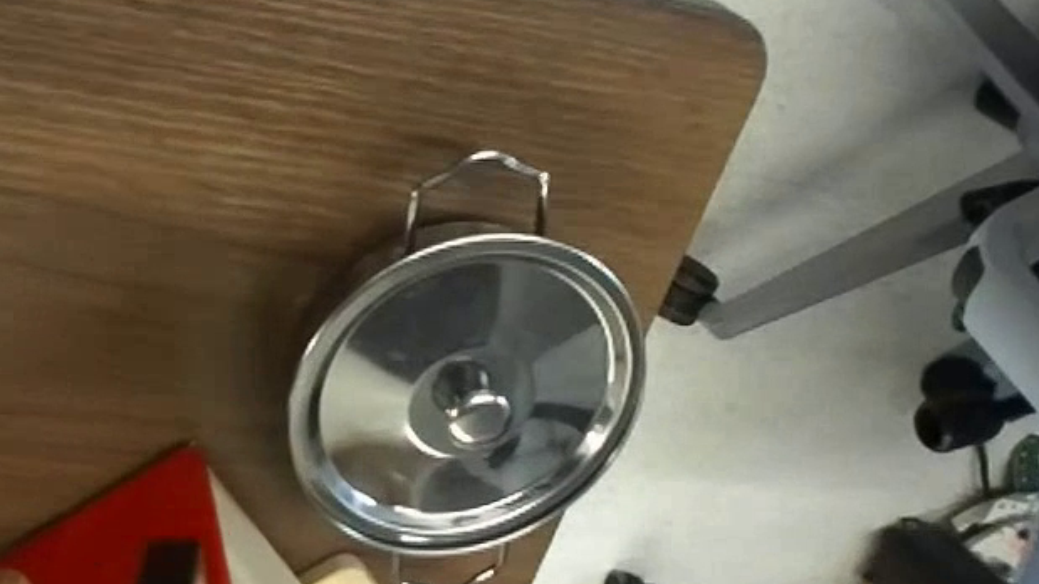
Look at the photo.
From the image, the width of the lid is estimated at 10.5 centimetres.
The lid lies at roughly 35.4 centimetres from the camera.
